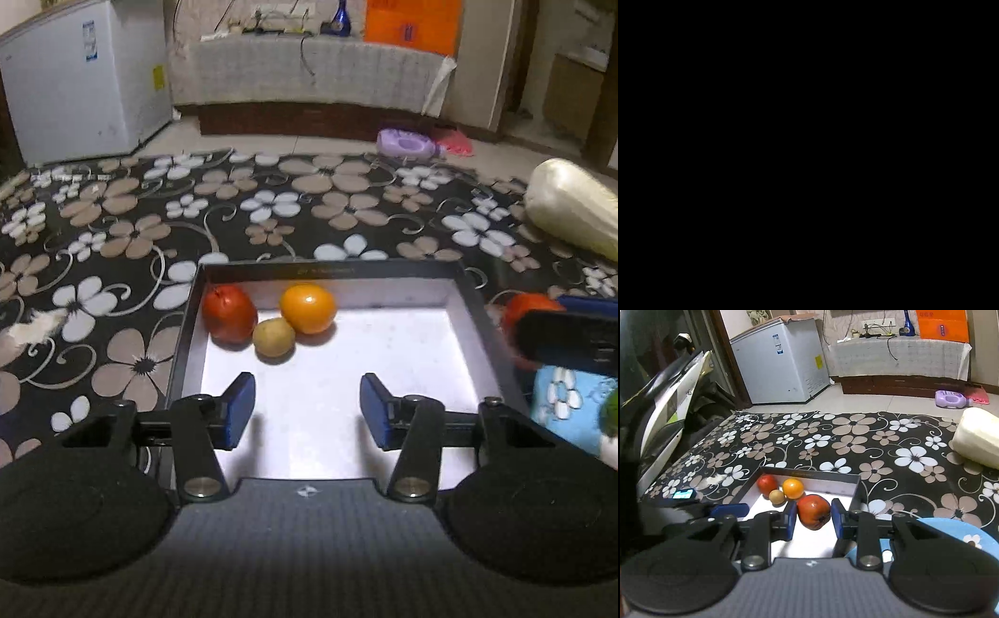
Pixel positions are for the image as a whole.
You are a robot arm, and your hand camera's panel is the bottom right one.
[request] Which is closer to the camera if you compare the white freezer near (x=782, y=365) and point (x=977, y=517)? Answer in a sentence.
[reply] Comparing the white freezer near (x=782, y=365) and point (x=977, y=517), the smaller distance from the camera belongs to point (x=977, y=517).
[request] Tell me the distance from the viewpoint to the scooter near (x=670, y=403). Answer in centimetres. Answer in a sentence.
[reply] The scooter near (x=670, y=403) appears at a camera distance of 87.7 centimetres.
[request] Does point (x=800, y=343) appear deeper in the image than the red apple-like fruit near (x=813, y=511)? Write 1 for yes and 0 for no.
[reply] 1
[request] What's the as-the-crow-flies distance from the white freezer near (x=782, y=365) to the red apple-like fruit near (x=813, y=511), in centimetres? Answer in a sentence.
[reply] The distance of the white freezer near (x=782, y=365) from the red apple-like fruit near (x=813, y=511) is about 183.6 centimetres.
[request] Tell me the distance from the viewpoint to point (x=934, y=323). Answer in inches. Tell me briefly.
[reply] Point (x=934, y=323) appears at a camera distance of 37.7 inches.
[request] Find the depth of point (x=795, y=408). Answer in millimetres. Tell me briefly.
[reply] From the lens, point (x=795, y=408) is about 1843 millimetres away.
